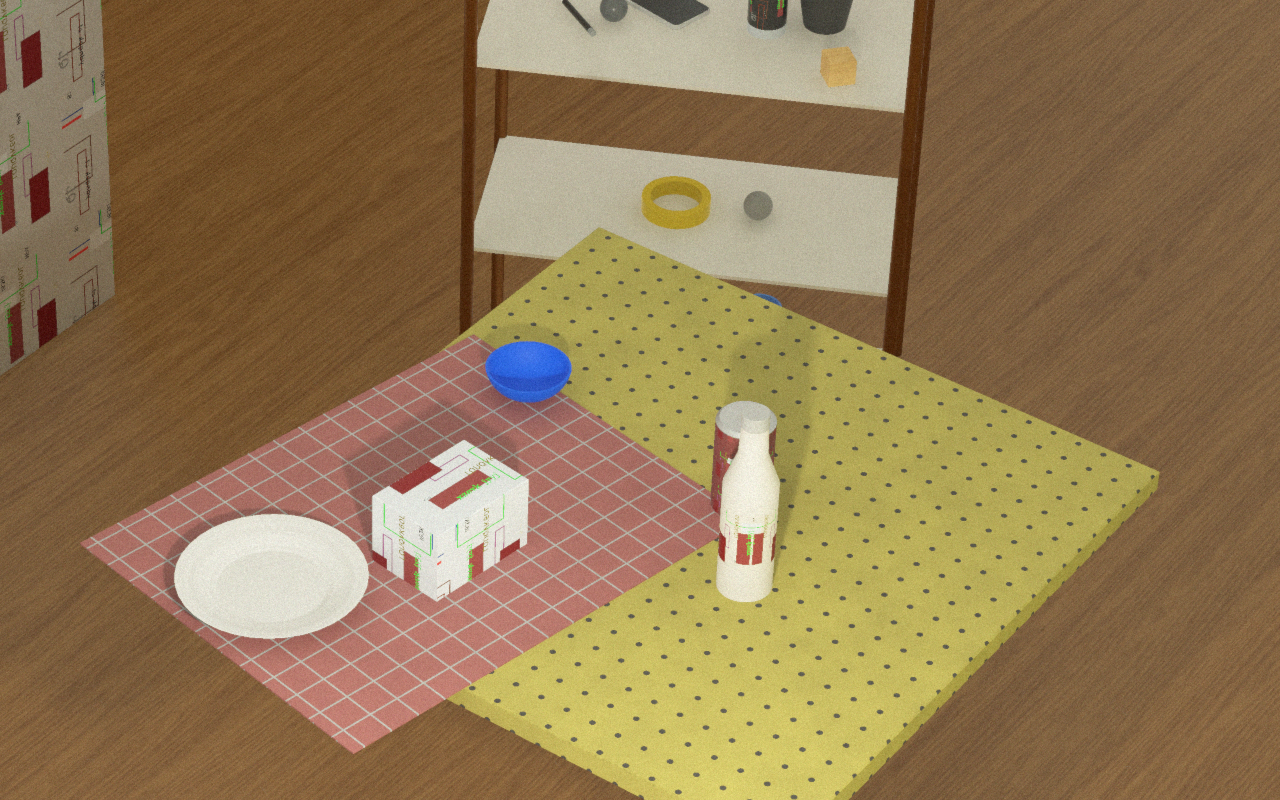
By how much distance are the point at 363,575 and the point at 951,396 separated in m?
0.744

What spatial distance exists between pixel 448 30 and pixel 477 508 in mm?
2731

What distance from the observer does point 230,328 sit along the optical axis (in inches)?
248.94

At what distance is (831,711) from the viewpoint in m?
4.289

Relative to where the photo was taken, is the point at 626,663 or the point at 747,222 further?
the point at 747,222

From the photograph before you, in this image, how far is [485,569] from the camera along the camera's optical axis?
444.3 centimetres

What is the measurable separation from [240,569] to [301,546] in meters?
0.072

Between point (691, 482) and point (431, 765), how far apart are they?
1.117m

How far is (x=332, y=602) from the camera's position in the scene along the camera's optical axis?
172.37 inches

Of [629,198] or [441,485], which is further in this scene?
[629,198]

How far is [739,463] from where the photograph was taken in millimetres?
4333

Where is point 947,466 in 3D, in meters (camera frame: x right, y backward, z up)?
(0.340, -4.620, -0.074)

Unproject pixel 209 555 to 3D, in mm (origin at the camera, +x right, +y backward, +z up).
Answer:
(-457, -4428, -165)

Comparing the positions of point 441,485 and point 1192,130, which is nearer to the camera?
point 441,485

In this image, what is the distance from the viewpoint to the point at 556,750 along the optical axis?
4.256m

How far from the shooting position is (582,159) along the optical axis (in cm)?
615.4

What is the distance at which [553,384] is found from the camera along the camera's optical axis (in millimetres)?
4698
